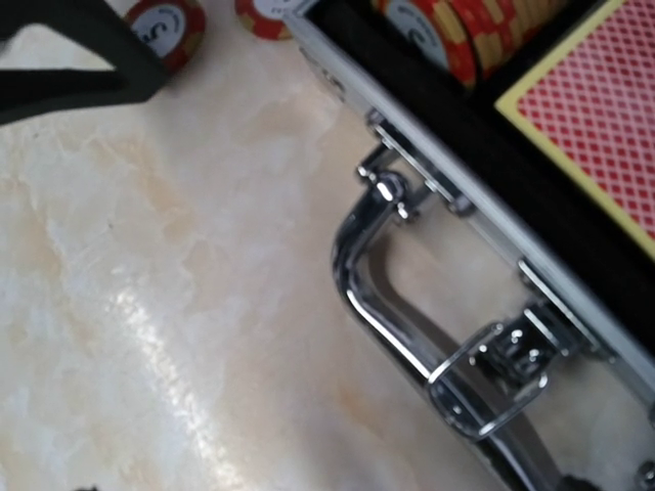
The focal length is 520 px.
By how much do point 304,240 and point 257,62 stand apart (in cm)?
6.5

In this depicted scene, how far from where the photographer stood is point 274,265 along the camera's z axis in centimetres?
15.5

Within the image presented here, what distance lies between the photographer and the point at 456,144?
0.113 metres

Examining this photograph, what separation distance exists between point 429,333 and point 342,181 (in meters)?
0.051

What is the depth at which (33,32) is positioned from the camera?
208 millimetres

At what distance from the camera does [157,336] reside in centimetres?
16.1

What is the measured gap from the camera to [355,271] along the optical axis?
0.135 m

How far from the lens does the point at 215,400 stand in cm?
15.1

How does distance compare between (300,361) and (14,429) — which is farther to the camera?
(14,429)

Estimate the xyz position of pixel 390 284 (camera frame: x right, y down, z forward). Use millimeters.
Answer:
(19, 11, 144)

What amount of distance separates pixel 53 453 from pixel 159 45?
0.495ft

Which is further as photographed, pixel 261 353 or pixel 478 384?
pixel 261 353

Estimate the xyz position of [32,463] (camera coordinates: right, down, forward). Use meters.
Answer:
(-0.104, 0.078, 0.165)

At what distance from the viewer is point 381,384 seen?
14.0 centimetres

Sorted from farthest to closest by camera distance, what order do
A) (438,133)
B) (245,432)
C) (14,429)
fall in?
(14,429)
(245,432)
(438,133)

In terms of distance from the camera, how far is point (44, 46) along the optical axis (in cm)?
20.3

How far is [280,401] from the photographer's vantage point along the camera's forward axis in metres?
0.146

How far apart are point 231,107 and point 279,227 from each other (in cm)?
4.6

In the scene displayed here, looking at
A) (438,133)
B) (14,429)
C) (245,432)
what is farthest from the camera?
(14,429)

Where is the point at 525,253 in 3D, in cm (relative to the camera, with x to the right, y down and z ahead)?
(4.3, 0.2, 10.6)

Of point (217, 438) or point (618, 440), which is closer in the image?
point (618, 440)

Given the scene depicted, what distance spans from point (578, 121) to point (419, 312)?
0.064m

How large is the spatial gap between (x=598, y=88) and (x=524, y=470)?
9.4 centimetres
